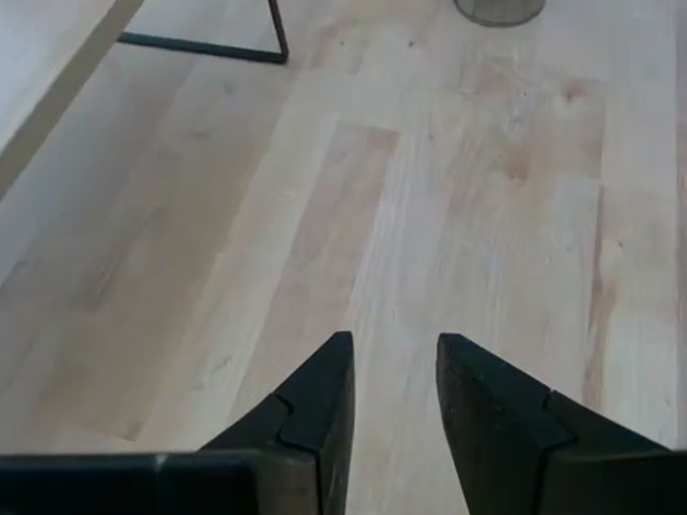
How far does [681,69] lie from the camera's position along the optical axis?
1.154 ft

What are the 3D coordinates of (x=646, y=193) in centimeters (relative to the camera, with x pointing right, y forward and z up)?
(19.8, 30.8, 4.2)

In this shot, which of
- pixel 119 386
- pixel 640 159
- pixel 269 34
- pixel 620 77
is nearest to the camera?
pixel 119 386

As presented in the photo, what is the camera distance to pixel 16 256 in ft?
1.09

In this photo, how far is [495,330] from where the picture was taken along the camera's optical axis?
10.89 inches

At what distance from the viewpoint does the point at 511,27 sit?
0.39 metres

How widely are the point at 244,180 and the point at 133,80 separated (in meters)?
0.15

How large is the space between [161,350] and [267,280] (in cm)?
7.7

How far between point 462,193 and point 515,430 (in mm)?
270

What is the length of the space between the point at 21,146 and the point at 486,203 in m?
0.26

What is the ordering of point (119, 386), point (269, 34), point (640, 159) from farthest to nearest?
1. point (269, 34)
2. point (640, 159)
3. point (119, 386)

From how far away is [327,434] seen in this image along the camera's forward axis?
0.07 meters

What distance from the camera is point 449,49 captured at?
38.3 centimetres

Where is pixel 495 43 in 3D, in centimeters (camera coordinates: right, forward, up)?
(12.1, 38.2, 17.2)

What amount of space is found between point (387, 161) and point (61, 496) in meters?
0.32

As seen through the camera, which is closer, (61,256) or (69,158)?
(61,256)

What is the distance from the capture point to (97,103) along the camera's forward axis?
1.292 ft

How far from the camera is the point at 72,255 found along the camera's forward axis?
0.33 m

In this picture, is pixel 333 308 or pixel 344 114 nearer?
pixel 333 308

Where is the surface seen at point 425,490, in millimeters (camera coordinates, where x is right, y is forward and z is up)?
(42, 242, -120)

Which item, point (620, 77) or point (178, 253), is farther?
point (620, 77)

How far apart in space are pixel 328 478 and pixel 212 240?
0.895ft

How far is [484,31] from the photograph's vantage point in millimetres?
389
